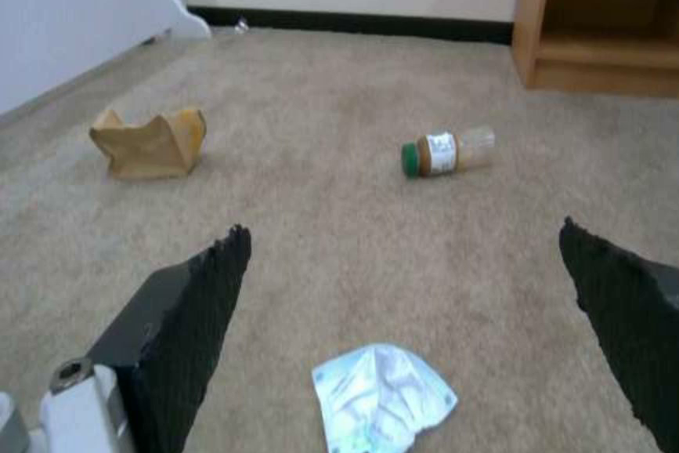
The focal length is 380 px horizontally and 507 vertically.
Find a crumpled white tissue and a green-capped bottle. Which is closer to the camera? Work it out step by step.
Crumpled white tissue: pixel (381, 402), depth ≈ 36.5 cm
Green-capped bottle: pixel (446, 152), depth ≈ 64.2 cm
Depths: 36.5 < 64.2
Answer: crumpled white tissue
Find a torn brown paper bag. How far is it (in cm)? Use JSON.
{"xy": [149, 144], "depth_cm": 63.0}
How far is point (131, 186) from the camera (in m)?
0.650
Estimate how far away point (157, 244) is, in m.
0.547
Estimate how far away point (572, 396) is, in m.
0.388
